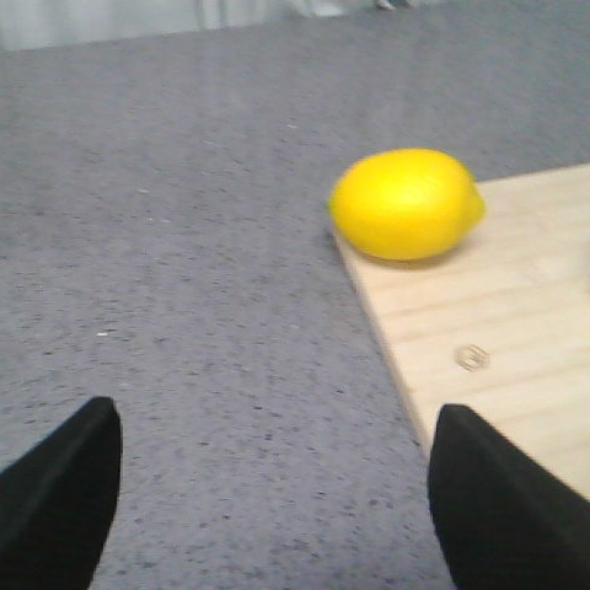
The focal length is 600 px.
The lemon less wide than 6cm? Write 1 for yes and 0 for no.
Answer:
0
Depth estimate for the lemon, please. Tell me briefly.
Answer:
Seen from the camera, the lemon lies at a depth of 33.3cm.
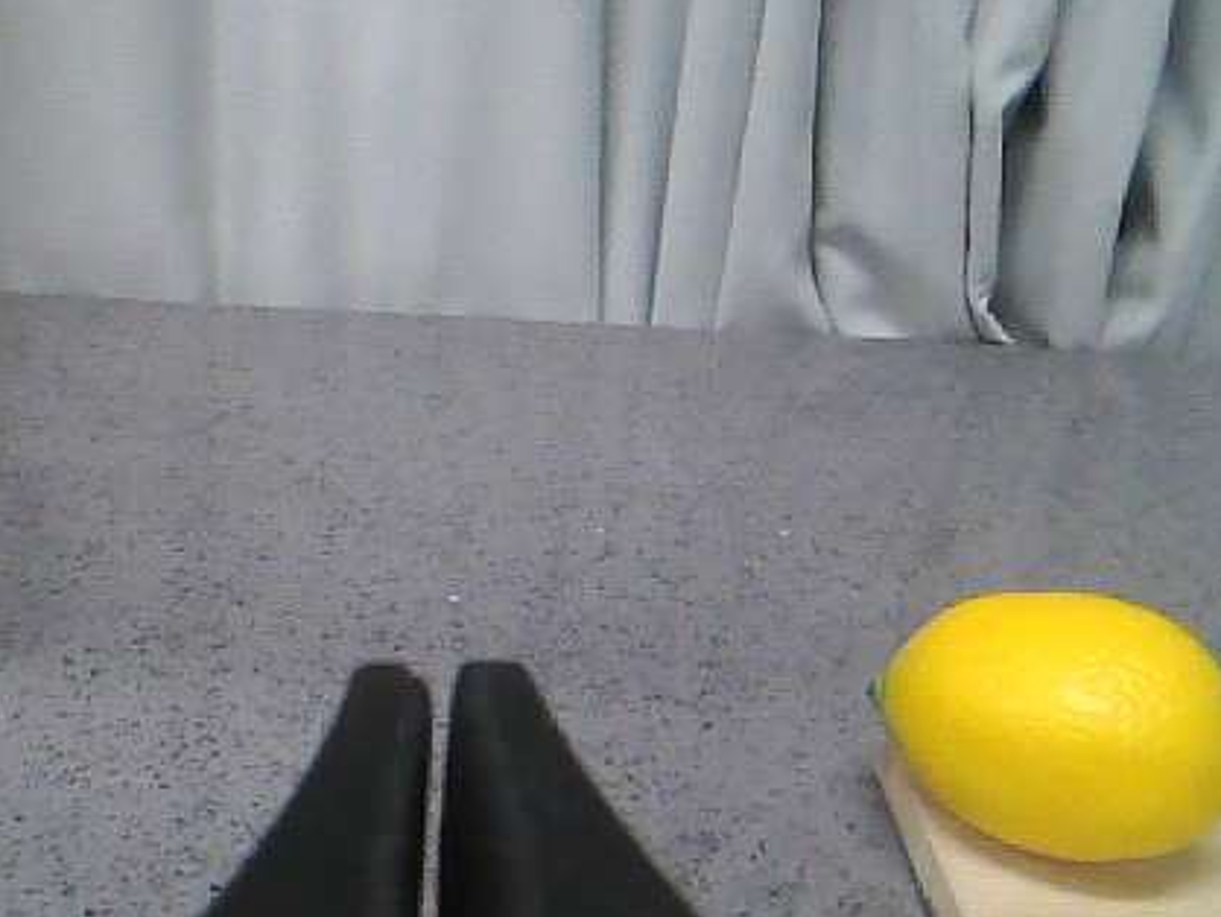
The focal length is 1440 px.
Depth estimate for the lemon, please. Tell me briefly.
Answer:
Seen from the camera, the lemon lies at a depth of 34.7cm.
